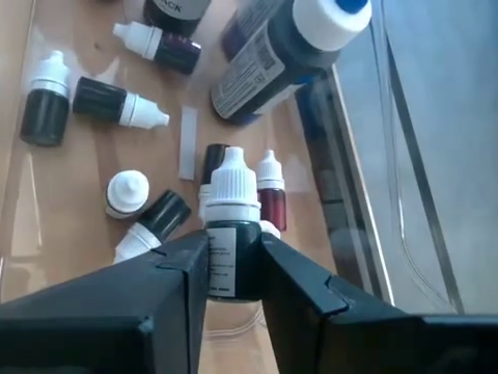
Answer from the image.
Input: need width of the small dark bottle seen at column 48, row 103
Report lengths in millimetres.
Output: 19 millimetres
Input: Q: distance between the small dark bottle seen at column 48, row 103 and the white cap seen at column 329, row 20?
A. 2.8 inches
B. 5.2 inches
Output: B
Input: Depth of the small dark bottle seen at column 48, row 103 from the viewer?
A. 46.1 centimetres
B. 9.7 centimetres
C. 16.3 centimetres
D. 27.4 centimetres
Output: C
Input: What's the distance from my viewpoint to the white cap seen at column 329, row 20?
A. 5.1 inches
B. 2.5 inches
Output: A
